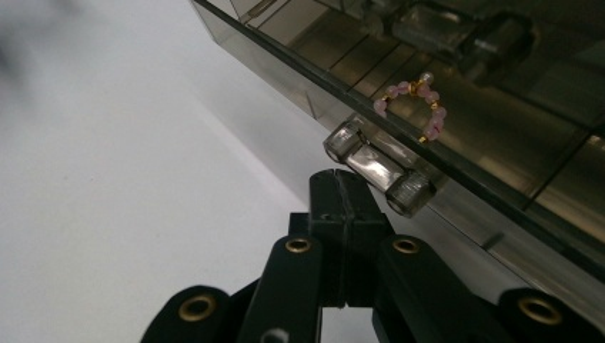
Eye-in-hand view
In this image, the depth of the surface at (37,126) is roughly 9.4 inches.
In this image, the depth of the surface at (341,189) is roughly 3.5 inches.
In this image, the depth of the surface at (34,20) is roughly 12.5 inches.
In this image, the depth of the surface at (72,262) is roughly 6.9 inches.
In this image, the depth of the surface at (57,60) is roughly 10.7 inches.
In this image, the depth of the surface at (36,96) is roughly 10.1 inches.
